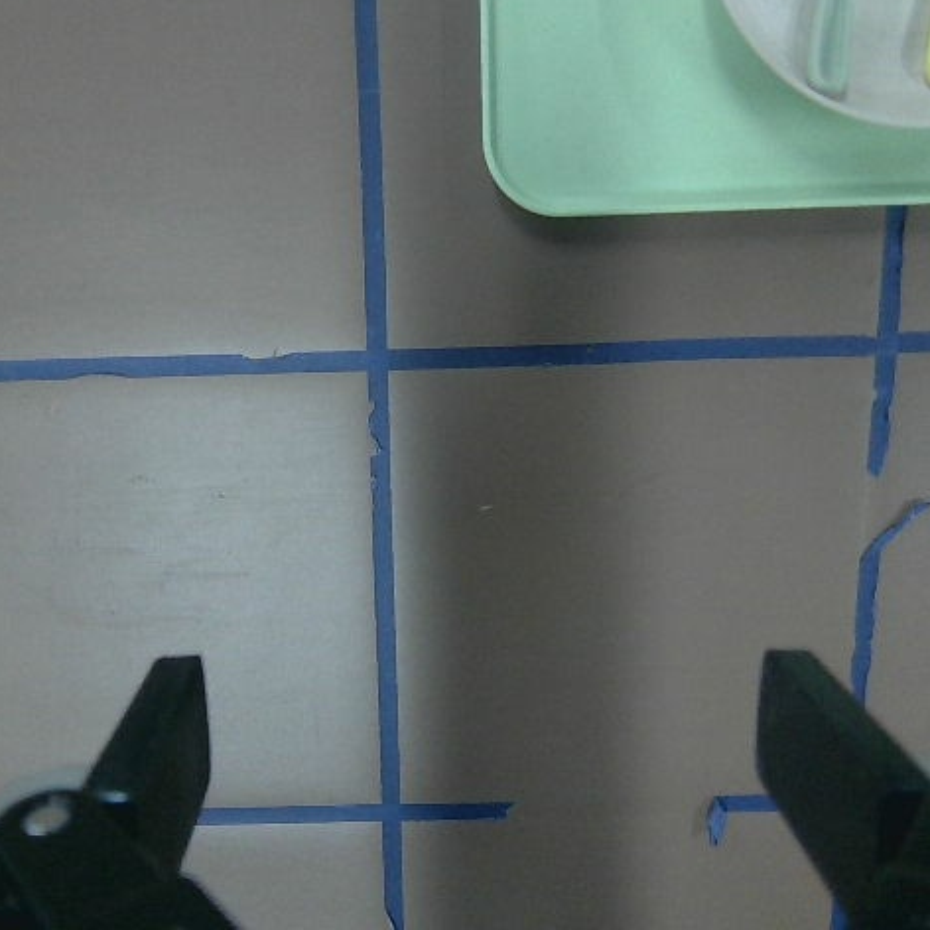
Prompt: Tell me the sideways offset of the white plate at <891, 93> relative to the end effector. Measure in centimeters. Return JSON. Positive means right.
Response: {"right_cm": 19.6}

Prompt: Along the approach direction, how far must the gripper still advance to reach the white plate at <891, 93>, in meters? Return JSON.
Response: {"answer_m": 0.293}

